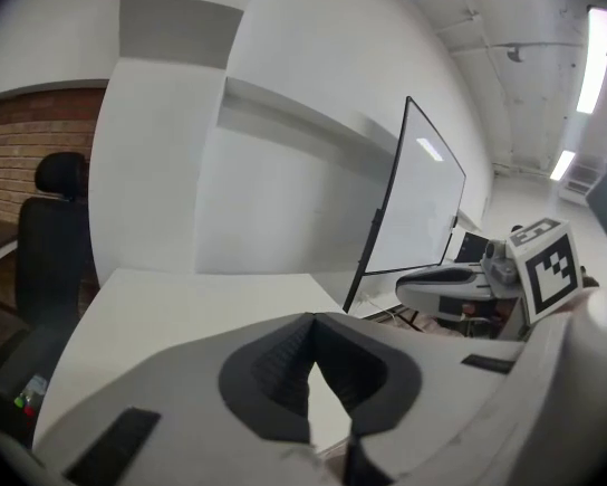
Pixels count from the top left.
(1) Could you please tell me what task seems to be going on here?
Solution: No clear task; the gripper is empty
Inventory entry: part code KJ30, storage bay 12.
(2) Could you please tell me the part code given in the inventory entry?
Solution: KJ30
(3) Which of the spot at pixel 201,105 and the spot at pixel 220,229 is the camera farther from?
Solution: spot at pixel 220,229
(4) Which is closer: the spot at pixel 263,158, the spot at pixel 263,86?
Solution: spot at pixel 263,86
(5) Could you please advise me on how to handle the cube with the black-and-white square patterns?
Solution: Avoid covering, smudging or scratching its printed patterns, so they stay readable.
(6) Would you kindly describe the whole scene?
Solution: A gripper with dark fingers is in the foreground, in front of a plain white surface in a room with pale walls. A large whiteboard-like panel with a dark frame stands toward the right, near a cube with black-and-white square markers. A black office chair and a brick wall are on the left, and bright ceiling lights are at the upper right.
